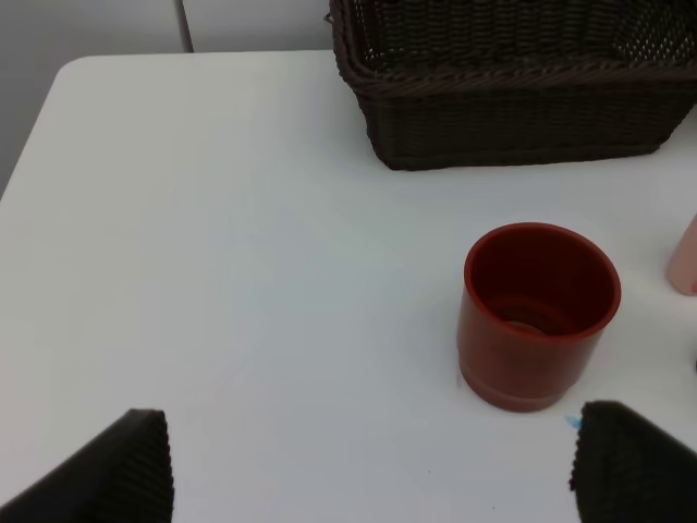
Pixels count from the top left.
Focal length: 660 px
**Question:** Along the gripper's forward direction, how far do the fingertips have left to the red cup in centimeters? Tell me briefly.
**Answer:** Roughly 29.0 centimeters.

**Question:** gripper to the red cup: go left or go right? Tell me briefly.
**Answer:** Right, judging by the image.

